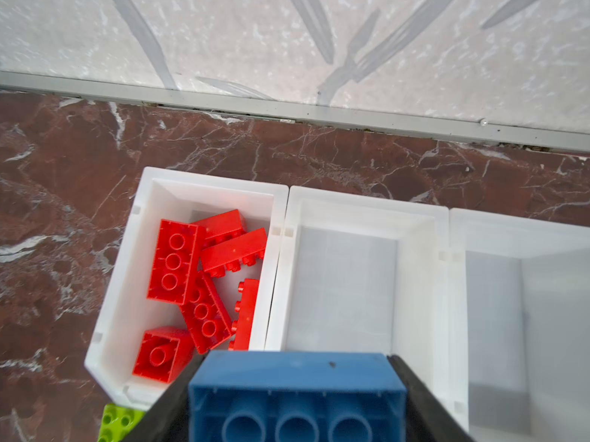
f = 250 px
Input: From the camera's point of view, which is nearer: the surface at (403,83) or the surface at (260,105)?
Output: The surface at (403,83) is the nearer one.
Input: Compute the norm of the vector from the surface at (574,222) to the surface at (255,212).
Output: roughly 0.326 metres
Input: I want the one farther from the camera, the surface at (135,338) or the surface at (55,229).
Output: The surface at (55,229), by depth.
